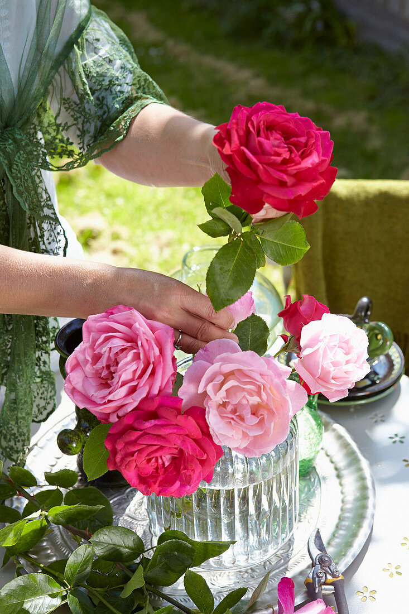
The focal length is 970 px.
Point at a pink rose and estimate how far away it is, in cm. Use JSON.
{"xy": [243, 397], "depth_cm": 83.7}
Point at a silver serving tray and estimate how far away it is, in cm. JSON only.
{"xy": [318, 507], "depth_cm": 112.4}
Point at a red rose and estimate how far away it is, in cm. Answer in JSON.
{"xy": [275, 159], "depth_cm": 82.7}
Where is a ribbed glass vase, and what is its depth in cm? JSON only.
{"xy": [238, 505], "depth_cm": 101.6}
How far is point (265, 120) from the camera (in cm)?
85.0
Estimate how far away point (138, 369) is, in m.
0.835
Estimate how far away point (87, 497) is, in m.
1.043
